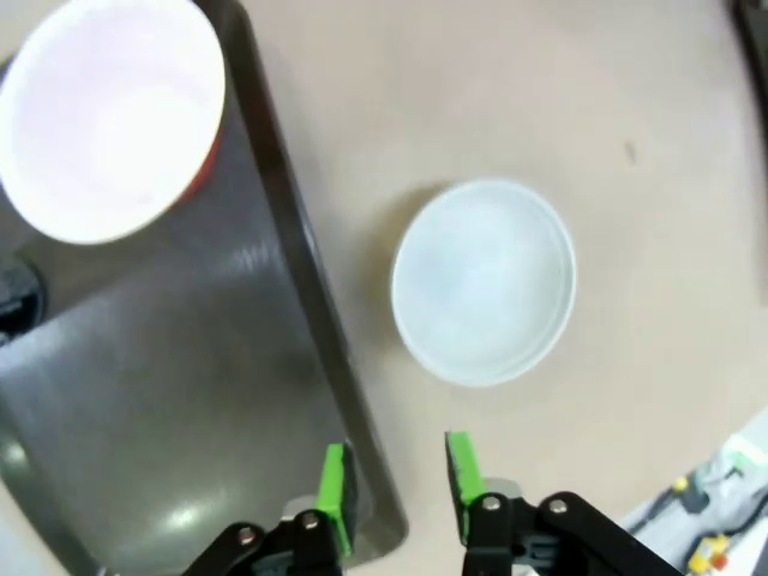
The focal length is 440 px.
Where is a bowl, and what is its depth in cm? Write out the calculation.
Position in the image: (483, 282)
Edge pixels: (483, 179), (483, 387)
Size in the image = 387 − 179 = 208 px
Real size ≈ 13.2 cm
Distance from the camera = focal length × real size / size in the image = 440 × 13.2 / 208 = 27.9 cm
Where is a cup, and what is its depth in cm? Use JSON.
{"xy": [114, 114], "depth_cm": 13.4}
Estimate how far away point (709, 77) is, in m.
0.30
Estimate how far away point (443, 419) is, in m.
0.30
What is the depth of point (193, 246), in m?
0.24
